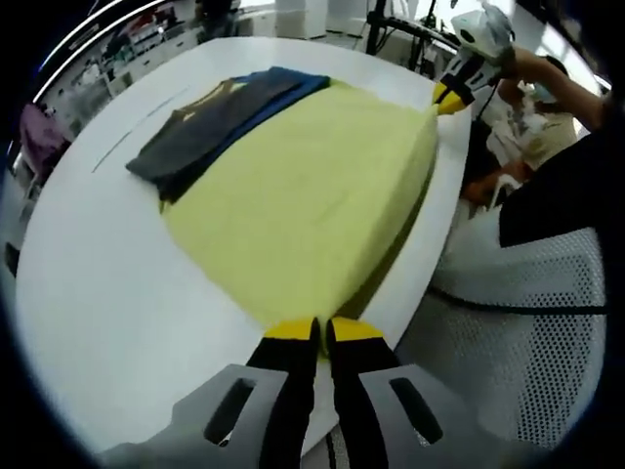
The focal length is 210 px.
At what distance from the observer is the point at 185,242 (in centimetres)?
17.1

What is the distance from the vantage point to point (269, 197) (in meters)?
0.198

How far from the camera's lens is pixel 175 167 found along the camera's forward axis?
0.623 ft

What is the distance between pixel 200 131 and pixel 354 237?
0.253m

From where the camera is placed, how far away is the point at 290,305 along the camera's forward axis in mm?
157

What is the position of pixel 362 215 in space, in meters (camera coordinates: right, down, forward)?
(0.039, -0.014, 0.192)

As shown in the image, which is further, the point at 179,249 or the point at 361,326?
the point at 179,249

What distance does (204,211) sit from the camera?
186mm

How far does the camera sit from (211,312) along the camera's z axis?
14.9cm

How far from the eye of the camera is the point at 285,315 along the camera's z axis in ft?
0.502

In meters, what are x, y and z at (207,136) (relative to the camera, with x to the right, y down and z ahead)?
(-0.153, -0.126, 0.228)

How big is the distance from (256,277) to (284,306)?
3.3 centimetres

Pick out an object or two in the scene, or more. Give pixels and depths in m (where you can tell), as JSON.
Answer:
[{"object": "yellow garment", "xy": [303, 205], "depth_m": 0.197}, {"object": "round white table", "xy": [98, 293]}]

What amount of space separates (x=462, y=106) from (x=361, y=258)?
25.0cm

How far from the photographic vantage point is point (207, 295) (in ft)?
0.506

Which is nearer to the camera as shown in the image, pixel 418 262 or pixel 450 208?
pixel 418 262

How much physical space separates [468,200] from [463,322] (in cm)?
88.3

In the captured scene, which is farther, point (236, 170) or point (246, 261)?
point (236, 170)
